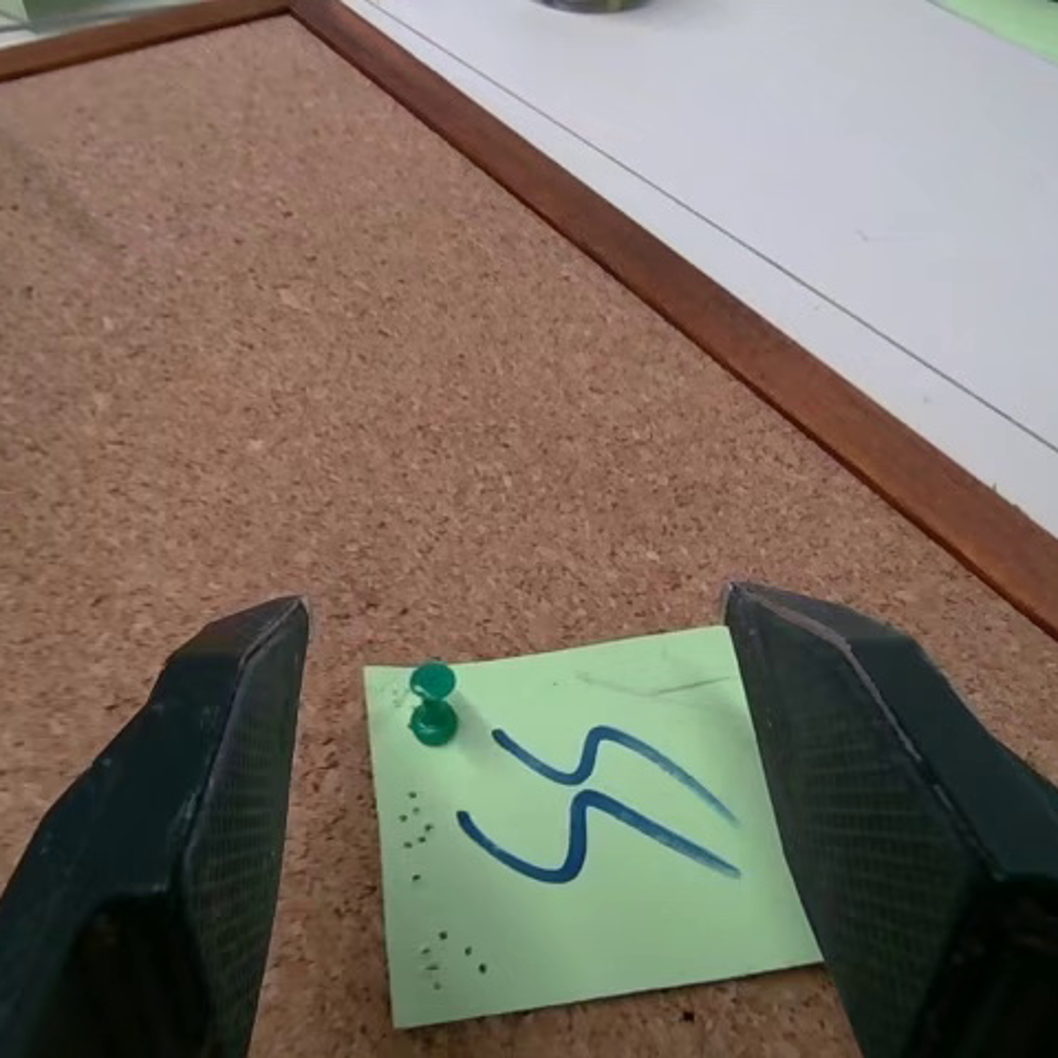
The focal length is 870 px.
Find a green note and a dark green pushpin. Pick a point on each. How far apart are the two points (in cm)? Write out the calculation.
Green note: pixel (605, 838), depth ≈ 12.6 cm
Dark green pushpin: pixel (433, 704), depth ≈ 13.5 cm
Gap in the image plane ≈ 3.1 cm
Depth gap = 13.5 − 12.6 = 0.9 cm
Total distance = √(gap in the image plane² + depth gap²) = √(3.1² + 0.9²) = 3.2 cm
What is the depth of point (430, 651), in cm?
14.4
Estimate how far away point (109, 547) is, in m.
0.154
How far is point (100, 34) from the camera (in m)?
0.280
